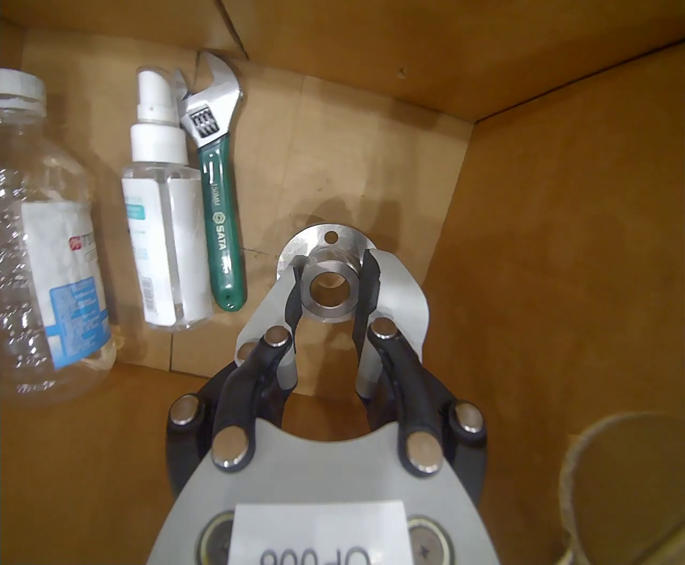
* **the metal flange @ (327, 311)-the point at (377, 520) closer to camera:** The point at (377, 520).
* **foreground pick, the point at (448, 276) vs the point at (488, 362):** The point at (488, 362).
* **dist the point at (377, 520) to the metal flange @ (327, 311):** 9.1 cm.
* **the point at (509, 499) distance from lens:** 8.0 cm.
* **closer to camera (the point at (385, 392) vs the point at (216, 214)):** The point at (385, 392).
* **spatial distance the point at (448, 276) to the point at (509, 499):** 11.1 cm.
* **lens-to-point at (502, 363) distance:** 10.0 cm.
